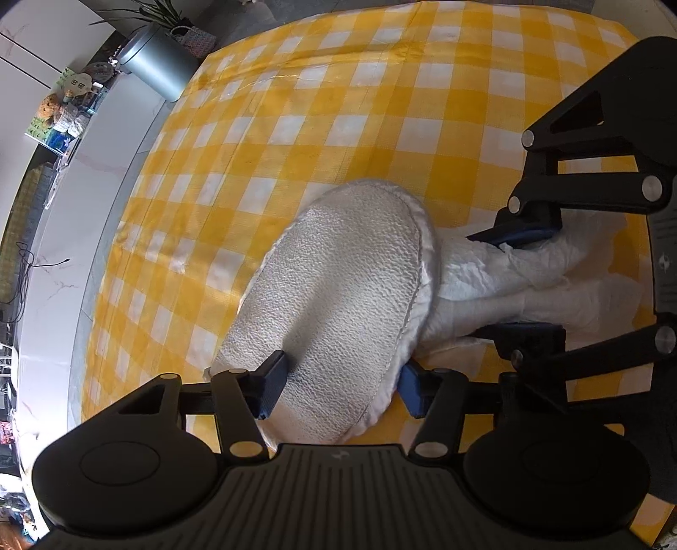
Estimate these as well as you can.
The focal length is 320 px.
The segment joining point [204, 272] and the yellow checked cloth @ [339, 106] has a length of 15 cm.
Between the slipper @ [339, 296] and point [74, 353], the one closer to the camera is the slipper @ [339, 296].
The white counter @ [85, 212] sits 100 cm from the camera.
The white counter @ [85, 212] lies at a distance from the grey bin @ [155, 64] of about 69 cm.
From the camera's viewpoint, the farther of the yellow checked cloth @ [339, 106] and the grey bin @ [155, 64] is the grey bin.
The real-world distance between point [74, 353] and the slipper @ [339, 296] is approximately 153 cm.
From where the picture was taken, point [581, 119] is about 6 cm away.
